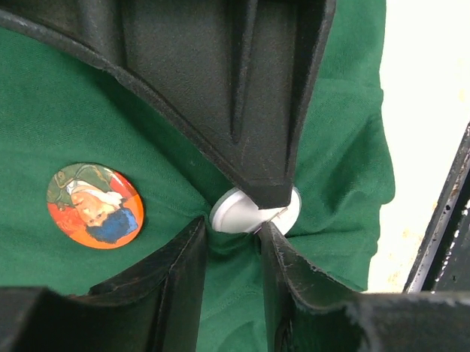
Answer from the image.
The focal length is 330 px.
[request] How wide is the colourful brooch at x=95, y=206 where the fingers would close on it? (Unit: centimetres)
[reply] About 4.6 centimetres.
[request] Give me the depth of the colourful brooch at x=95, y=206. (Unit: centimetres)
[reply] About 15.4 centimetres from the camera.
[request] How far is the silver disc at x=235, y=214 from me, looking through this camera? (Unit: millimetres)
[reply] Estimated at 152 millimetres.
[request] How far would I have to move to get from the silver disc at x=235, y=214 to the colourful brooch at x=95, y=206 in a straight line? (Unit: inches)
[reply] Around 2.6 inches, point to point.
